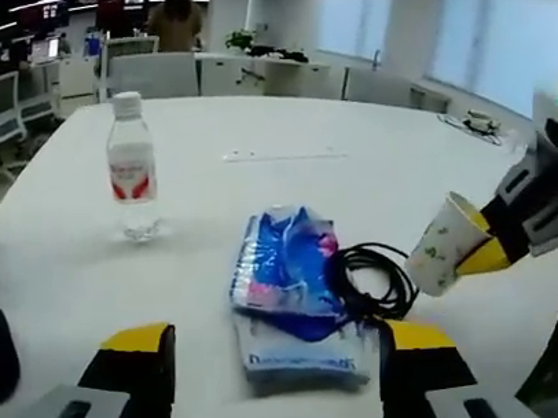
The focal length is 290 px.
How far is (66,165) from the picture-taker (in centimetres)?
46.9

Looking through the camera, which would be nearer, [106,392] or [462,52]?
[106,392]

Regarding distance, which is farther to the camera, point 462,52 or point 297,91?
point 297,91

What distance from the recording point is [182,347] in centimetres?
22.3

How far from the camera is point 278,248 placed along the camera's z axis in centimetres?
30.6

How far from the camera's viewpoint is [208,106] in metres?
0.907

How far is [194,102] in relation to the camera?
3.129ft

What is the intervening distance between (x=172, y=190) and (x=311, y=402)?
0.360 m

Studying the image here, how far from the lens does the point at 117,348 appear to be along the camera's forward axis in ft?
0.283

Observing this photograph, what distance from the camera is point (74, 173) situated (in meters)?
0.446

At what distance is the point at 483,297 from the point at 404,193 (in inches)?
10.56

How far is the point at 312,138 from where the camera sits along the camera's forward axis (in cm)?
72.4

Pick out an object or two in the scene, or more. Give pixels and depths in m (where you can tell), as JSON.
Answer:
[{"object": "red label", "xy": [132, 168], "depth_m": 0.273}, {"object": "coiled black cable", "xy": [369, 281]}, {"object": "blue-and-white plastic packet", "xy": [290, 264], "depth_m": 0.284}]

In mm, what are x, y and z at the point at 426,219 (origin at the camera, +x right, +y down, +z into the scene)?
(252, 19, 451)

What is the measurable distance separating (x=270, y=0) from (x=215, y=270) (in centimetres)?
658.9

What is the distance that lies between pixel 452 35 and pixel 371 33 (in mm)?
1195

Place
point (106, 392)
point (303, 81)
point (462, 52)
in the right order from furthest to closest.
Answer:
point (303, 81) → point (462, 52) → point (106, 392)

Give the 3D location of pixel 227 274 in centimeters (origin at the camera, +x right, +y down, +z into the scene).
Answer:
(-5.6, 7.1, 30.6)
